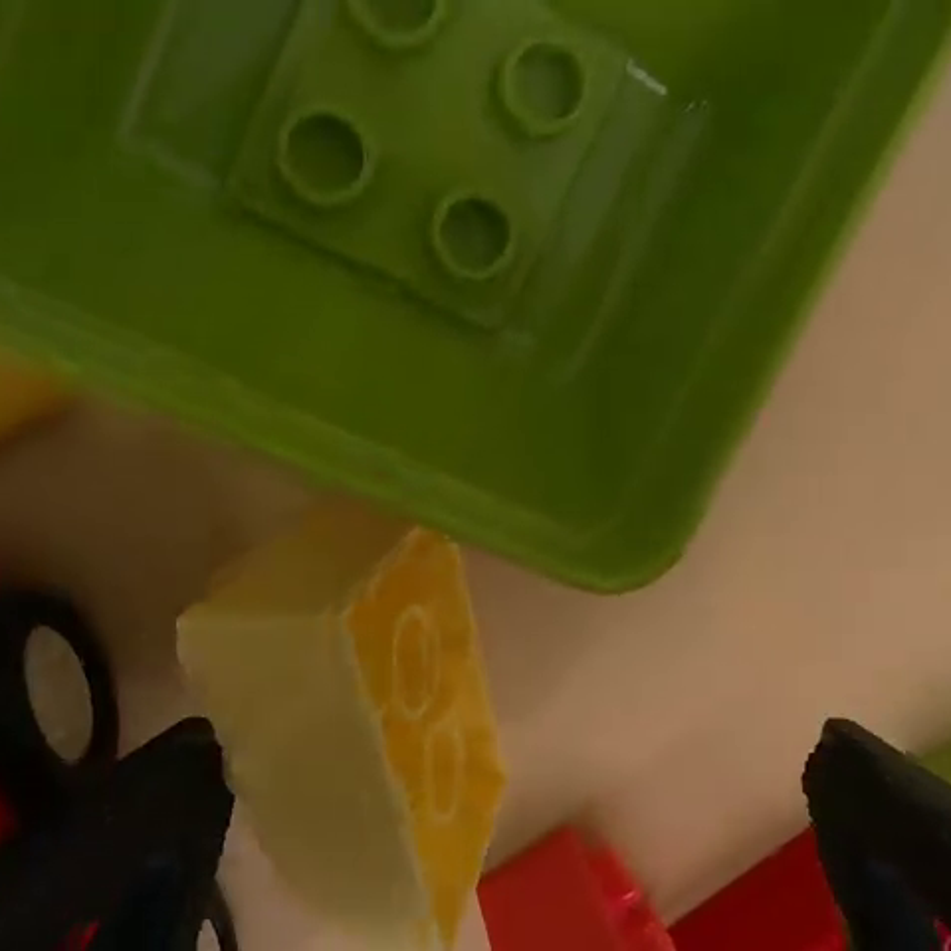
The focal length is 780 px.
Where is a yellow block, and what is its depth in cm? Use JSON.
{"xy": [436, 692], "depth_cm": 8.8}
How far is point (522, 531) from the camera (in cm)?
6.8
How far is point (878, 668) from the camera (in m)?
0.140
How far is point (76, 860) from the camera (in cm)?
6.4
